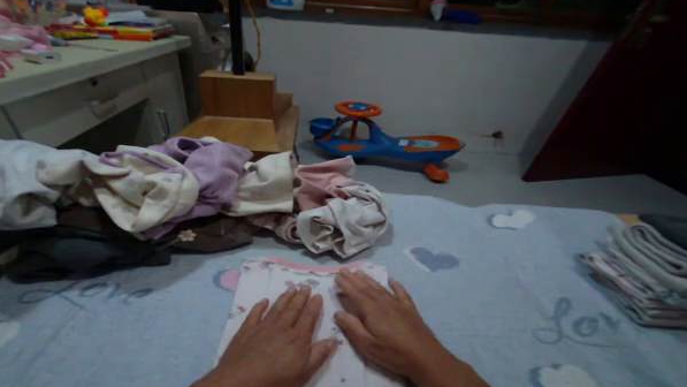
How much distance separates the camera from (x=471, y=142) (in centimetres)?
240.2

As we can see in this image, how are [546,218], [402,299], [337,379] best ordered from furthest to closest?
[546,218]
[402,299]
[337,379]

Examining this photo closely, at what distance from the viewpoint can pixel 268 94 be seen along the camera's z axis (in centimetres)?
93.8

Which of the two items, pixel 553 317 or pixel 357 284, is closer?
pixel 357 284

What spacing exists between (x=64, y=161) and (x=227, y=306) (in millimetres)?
300

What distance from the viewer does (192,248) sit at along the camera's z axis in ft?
1.560

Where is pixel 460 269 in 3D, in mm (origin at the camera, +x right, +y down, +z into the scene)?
(169, 150, 537)

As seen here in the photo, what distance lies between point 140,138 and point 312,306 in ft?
3.088

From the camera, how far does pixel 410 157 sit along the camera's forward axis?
79.28 inches

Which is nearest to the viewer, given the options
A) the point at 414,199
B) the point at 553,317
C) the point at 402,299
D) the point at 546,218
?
the point at 402,299

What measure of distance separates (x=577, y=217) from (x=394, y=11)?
1803 mm

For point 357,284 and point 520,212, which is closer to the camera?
point 357,284

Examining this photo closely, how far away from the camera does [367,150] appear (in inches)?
79.28

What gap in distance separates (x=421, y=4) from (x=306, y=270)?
2.031 m

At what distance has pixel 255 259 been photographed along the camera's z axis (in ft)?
1.599

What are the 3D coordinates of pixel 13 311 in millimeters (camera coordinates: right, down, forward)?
(-377, 179, 359)

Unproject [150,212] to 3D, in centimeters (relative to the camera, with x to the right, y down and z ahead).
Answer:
(-22.7, 2.9, 39.7)

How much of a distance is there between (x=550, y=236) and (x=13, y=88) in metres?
0.847

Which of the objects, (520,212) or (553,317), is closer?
(553,317)

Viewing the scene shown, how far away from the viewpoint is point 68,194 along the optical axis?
16.90 inches

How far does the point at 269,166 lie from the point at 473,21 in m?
1.995

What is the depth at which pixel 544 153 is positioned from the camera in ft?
6.687

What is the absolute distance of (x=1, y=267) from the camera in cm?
40.1
